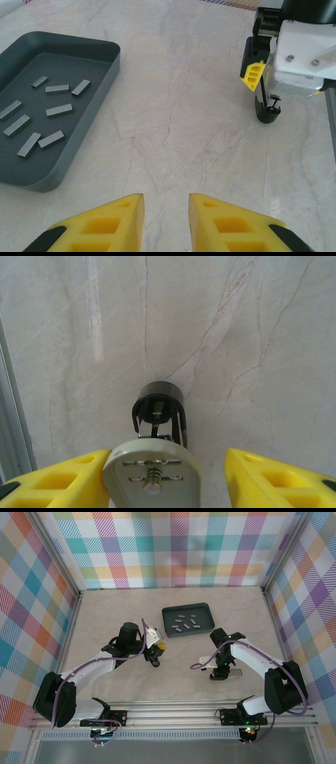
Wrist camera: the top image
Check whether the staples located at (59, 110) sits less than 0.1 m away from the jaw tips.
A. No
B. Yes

A. No

